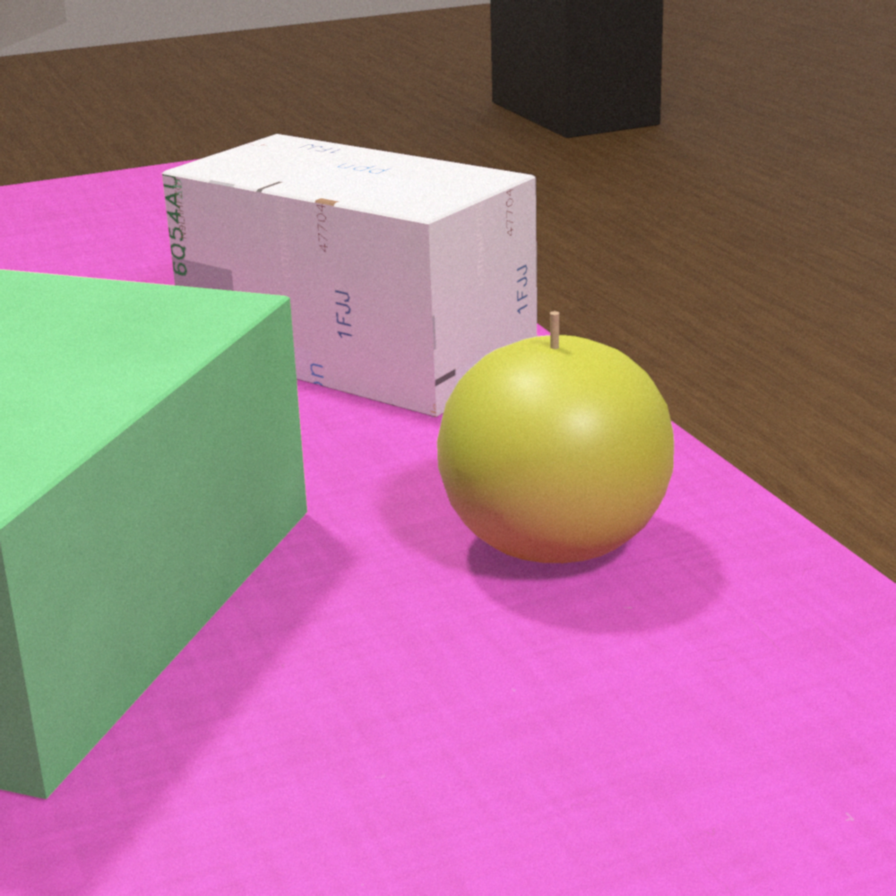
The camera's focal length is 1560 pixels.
1. From the box located at 365,258, how far is point 406,317?
The distance is about 0.025 m.
2. From point 565,513, how far is point 36,523?
The distance is about 0.143 m.
3. From point 602,558, how far is point 73,257?
The distance is about 0.365 m.
4. From point 433,466, how far is point 842,98?
The distance is about 3.614 m.
5. What's the depth to the box located at 365,258?
0.534 m or so.
6. Give me the range from the camera to point 565,513.
Looks like 0.416 m.
